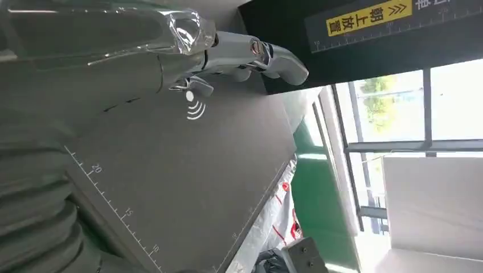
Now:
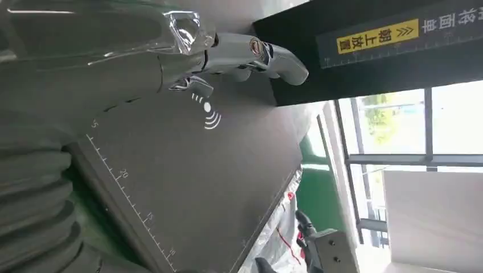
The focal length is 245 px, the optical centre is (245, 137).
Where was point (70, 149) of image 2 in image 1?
hidden
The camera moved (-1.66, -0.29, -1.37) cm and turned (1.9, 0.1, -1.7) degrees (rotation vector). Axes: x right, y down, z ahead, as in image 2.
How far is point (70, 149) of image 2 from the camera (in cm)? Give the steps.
Match in image 1: hidden, so can't triangulate
Depth by eye ≈ 17.4 cm
